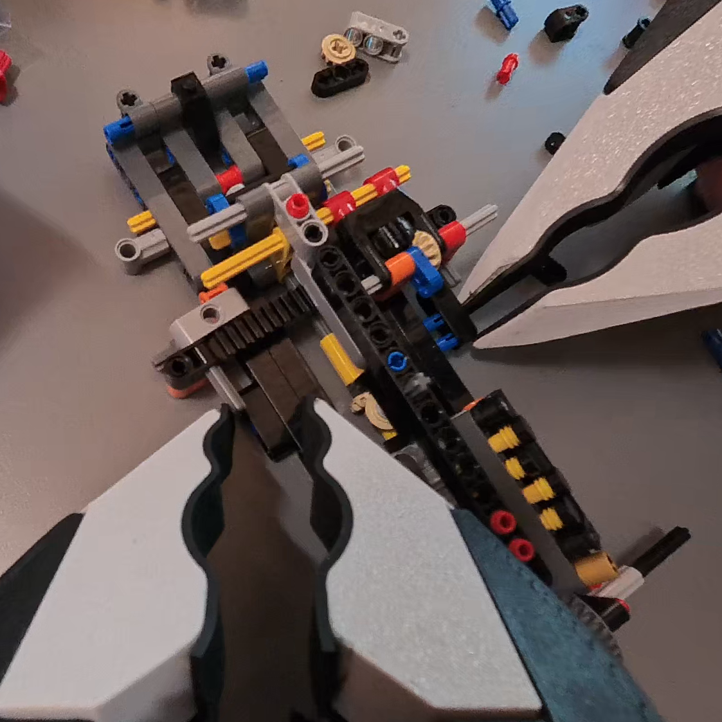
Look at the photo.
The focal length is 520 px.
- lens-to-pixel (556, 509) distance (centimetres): 14.3
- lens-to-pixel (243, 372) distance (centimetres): 15.0
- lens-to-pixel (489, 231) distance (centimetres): 21.3
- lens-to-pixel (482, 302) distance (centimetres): 18.3
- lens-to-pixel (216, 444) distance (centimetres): 11.2
